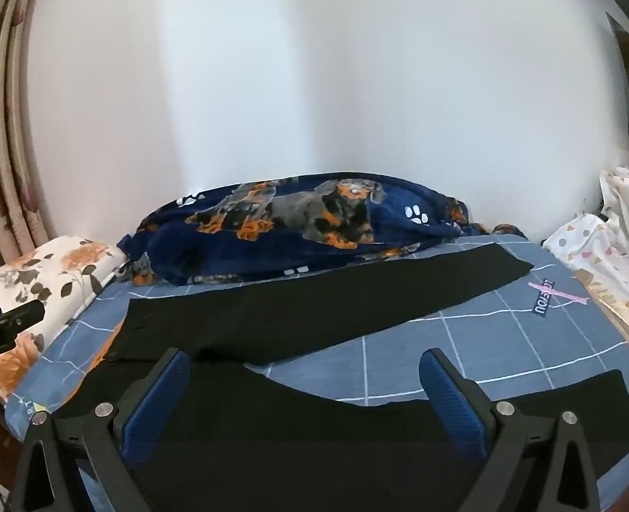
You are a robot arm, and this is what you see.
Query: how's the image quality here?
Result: fairly well lit, a bit soft
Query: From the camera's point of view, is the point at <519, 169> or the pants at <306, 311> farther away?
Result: The point at <519, 169>
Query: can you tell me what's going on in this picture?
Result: a robot's two grippers are over a bed where a pair of black pants is spread out, with a bunched-up patterned blanket behind it against a pale wall.
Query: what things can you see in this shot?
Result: black pants, blue checked bedding, navy patterned blanket, floral fabric, curtain, gripper fingers, wall
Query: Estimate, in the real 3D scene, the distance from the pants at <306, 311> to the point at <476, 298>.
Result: 30.9 centimetres
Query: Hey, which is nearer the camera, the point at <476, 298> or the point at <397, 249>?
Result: The point at <476, 298>
